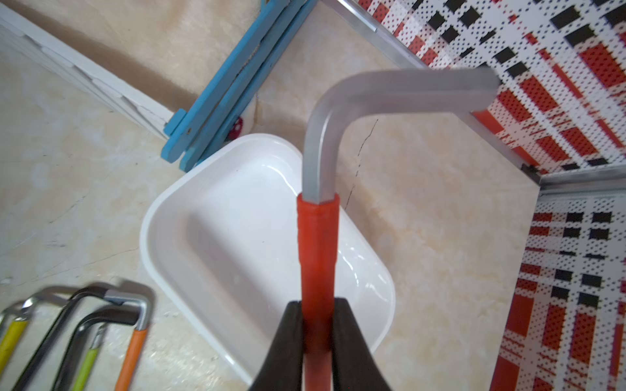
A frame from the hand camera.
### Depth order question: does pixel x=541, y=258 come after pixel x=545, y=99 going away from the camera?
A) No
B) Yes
B)

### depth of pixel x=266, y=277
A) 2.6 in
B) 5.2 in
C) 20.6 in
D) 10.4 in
D)

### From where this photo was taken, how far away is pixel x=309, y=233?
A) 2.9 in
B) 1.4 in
A)

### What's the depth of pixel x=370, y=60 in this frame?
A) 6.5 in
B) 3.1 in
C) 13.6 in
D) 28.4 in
C)

